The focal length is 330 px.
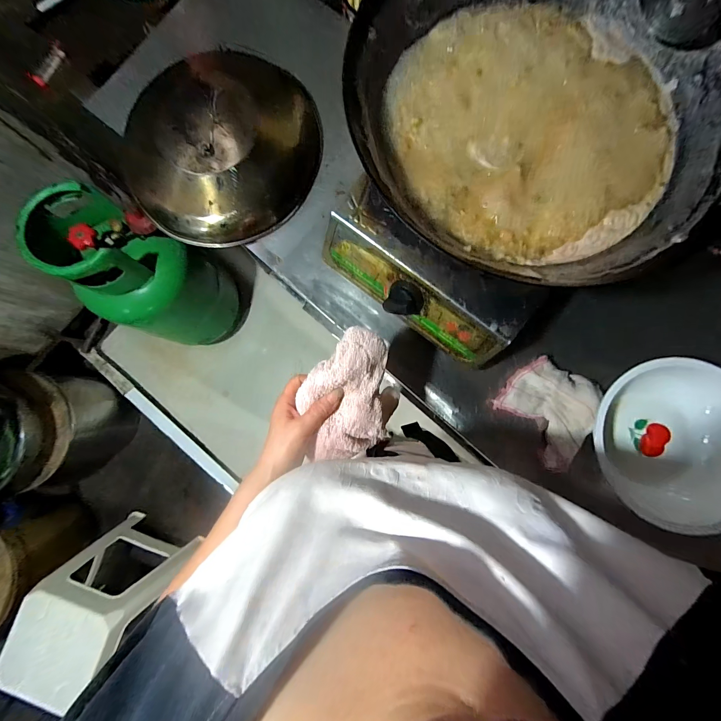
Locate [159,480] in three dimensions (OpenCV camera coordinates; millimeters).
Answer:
(-856, 511, 1406)

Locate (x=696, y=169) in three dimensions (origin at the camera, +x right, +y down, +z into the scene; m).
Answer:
(0.337, -0.191, 0.331)

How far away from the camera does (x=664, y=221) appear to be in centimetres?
32.7

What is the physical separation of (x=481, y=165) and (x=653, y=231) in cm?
18.2

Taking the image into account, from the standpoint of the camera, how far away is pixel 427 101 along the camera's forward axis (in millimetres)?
357

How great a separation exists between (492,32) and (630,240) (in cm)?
27.6

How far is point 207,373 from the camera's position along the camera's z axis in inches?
55.11

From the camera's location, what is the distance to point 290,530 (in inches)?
8.79

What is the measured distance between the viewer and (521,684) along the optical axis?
0.449 feet

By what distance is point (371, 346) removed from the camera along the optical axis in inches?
15.48

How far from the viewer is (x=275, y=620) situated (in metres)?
0.18

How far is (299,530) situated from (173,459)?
4.808ft

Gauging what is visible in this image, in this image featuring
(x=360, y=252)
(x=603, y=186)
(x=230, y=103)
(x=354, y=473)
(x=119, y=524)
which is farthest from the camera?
(x=119, y=524)

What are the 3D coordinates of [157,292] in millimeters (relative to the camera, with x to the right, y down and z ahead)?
(-562, -188, 915)

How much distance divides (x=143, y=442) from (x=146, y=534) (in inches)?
14.49

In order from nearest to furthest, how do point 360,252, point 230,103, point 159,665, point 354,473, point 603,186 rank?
point 159,665 < point 354,473 < point 603,186 < point 360,252 < point 230,103

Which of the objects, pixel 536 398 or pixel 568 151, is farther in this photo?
pixel 536 398

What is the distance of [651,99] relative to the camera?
0.36 metres

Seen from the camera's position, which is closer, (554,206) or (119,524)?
(554,206)

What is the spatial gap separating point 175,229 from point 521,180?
1.695ft

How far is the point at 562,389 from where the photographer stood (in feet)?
1.59

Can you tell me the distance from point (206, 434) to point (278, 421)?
3.832 feet

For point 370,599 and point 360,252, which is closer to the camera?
point 370,599
